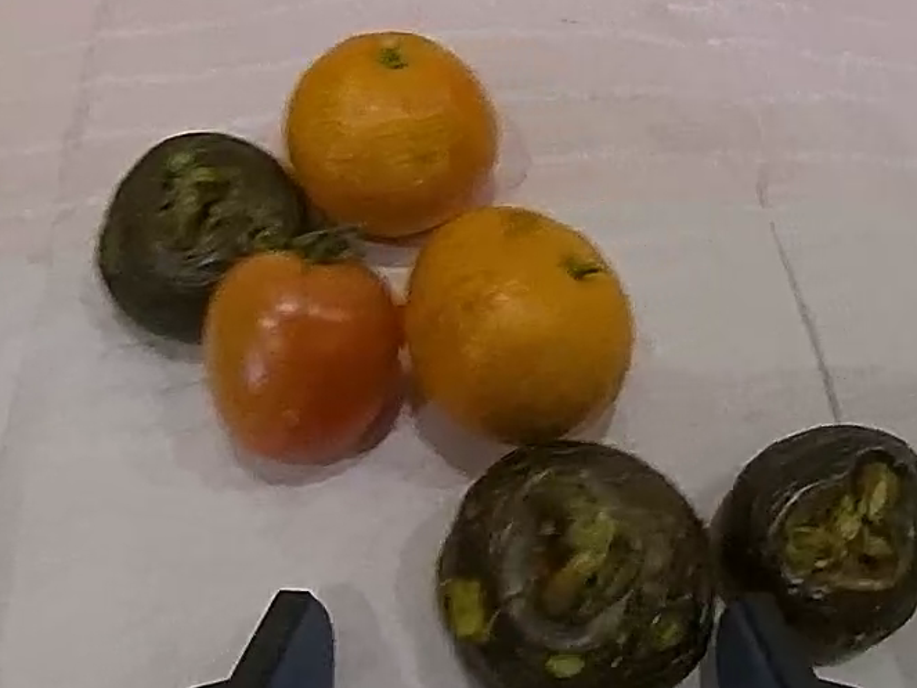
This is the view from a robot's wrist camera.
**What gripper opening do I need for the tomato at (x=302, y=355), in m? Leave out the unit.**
0.030

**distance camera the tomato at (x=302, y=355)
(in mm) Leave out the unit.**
120

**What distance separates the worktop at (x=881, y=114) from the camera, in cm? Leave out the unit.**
19.0

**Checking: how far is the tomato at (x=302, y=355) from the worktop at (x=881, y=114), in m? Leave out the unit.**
0.152

